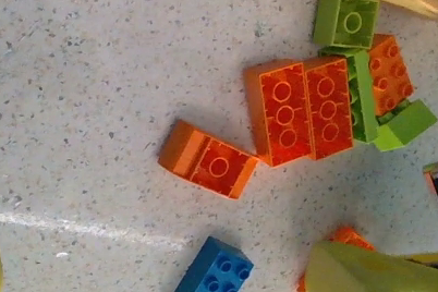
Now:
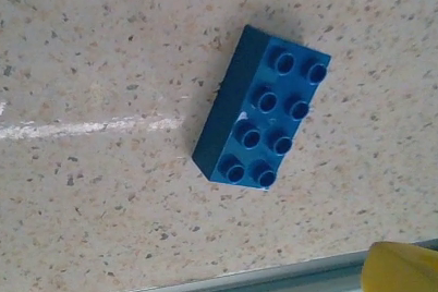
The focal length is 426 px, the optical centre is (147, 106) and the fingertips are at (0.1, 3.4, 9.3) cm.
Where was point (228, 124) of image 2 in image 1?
out of view
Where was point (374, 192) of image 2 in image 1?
out of view
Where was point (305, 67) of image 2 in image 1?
[238, 269]
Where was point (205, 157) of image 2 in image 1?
out of view
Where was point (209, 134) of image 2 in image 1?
out of view
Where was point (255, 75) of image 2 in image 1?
[209, 269]
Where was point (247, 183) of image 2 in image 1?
out of view
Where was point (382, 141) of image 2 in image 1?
out of view
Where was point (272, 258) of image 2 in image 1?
out of view
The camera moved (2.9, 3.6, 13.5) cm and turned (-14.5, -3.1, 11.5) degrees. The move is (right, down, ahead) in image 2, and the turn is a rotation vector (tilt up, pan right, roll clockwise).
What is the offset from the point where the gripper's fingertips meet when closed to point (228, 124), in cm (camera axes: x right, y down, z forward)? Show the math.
In image 1: out of view, so can't triangulate
Depth ≈ 16.9 cm
Right of the camera = (x - centre x) · depth / focal length = (228 - 147) · 16.9 / 426 = 3.2 cm
Down from the camera = (y - centre y) · depth / focal length = (124 - 106) · 16.9 / 426 = 0.7 cm
From the fingertips = (right, down, depth) - fingertips = (3.2, 0.7, 16.9) - (0.1, 3.4, 9.3) = (3.1, -2.7, 7.6) cm
Is that point where the fingertips would close? no
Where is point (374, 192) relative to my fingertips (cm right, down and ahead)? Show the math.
In image 1: out of view, so can't triangulate
Depth ≈ 23.8 cm
Right of the camera ≈ 12.8 cm
Down from the camera ≈ 4.9 cm
From the fingertips = (right, down, depth) - fingertips = (12.8, 4.9, 23.8) - (0.1, 3.4, 9.3) = (12.7, 1.5, 14.5) cm
Is that point where the fingertips would close? no
